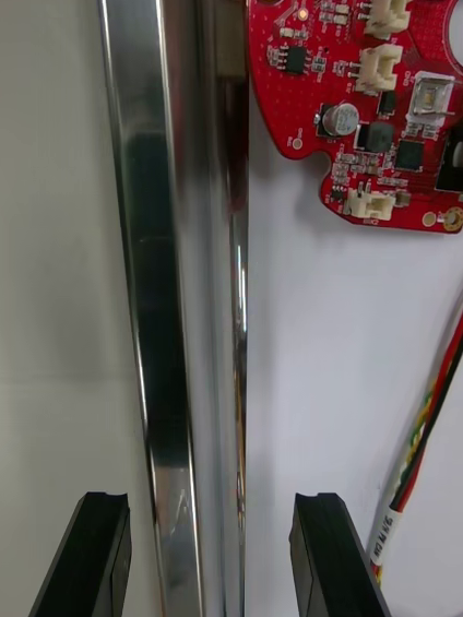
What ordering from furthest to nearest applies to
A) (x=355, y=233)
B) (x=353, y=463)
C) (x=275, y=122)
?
(x=353, y=463) → (x=355, y=233) → (x=275, y=122)

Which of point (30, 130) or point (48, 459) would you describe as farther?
point (48, 459)

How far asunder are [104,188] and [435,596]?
179 mm

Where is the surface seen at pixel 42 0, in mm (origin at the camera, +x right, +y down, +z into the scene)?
(-43, -71, 94)

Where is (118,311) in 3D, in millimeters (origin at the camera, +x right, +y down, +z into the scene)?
(-32, 1, 120)

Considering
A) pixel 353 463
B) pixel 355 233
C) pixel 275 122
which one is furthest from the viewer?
pixel 353 463

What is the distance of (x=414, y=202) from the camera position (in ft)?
0.34

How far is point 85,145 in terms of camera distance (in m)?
0.10

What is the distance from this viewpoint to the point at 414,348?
0.13 metres

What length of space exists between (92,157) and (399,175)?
75 mm

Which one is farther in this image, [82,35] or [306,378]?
[306,378]

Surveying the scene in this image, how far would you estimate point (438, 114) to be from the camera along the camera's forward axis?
0.10m

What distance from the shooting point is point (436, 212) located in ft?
0.35

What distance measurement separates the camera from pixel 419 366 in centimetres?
12.9

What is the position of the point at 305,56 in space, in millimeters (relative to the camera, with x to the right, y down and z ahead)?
(15, -53, 88)

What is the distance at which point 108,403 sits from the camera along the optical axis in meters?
0.13

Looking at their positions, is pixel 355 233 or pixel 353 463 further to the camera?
pixel 353 463

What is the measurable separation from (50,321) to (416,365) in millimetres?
106

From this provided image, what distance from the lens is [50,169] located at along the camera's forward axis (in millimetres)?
106

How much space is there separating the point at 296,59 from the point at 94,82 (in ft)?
0.16

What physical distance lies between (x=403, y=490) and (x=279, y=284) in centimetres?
7.9

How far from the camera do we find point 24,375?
0.12m

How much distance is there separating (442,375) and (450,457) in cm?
3.1
